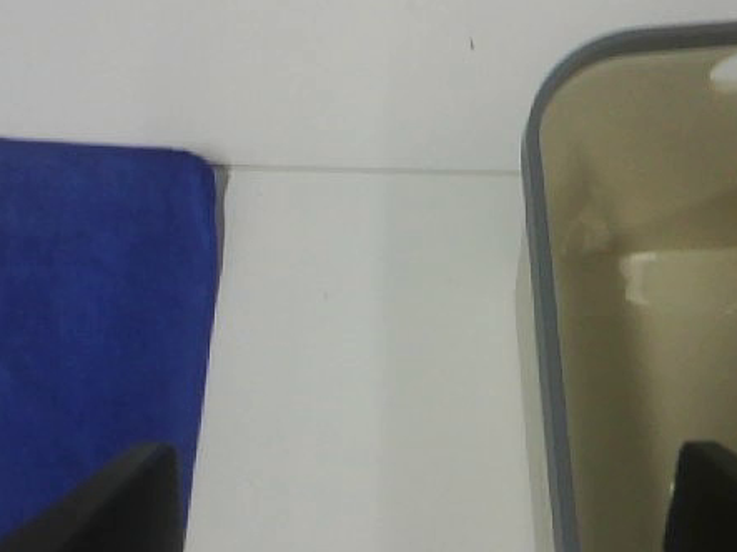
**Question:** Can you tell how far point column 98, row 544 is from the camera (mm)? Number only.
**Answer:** 94

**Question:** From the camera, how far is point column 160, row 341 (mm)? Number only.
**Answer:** 489

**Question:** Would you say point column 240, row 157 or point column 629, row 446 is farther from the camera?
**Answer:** point column 240, row 157

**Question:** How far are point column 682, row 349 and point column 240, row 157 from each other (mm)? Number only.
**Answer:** 291

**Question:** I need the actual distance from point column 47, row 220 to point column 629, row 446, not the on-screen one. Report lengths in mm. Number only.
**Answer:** 367

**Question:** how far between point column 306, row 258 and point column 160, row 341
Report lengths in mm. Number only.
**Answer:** 97

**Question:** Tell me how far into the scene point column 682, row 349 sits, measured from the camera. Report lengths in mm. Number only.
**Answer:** 462

